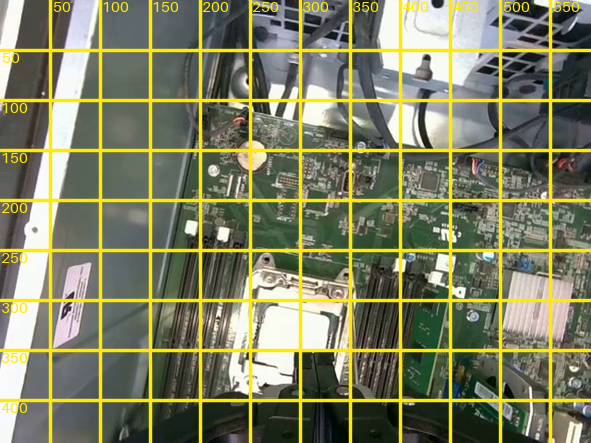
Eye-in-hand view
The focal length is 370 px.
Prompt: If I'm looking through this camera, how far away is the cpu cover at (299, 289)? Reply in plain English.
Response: From the lens, the cpu cover at (299, 289) is about 243 millimeters away.

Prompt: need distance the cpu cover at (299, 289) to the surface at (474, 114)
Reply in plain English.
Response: The straight-line distance between the cpu cover at (299, 289) and the surface at (474, 114) is 179 millimeters.

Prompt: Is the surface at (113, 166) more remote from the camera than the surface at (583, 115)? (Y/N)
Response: N

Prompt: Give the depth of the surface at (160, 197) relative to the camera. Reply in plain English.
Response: The surface at (160, 197) sits 208 millimeters from the camera.

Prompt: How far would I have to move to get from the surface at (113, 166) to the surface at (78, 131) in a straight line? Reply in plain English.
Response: Going straight from the surface at (113, 166) to the surface at (78, 131) covers 42 millimeters.

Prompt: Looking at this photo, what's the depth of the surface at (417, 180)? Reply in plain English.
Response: Relative to the camera, the surface at (417, 180) sits at a depth of 252 millimeters.

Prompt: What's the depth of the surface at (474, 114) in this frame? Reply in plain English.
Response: From where the picture was taken, the surface at (474, 114) is about 266 millimeters away.

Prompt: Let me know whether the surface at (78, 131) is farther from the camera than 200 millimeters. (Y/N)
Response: N

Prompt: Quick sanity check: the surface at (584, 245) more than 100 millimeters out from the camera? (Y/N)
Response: Y

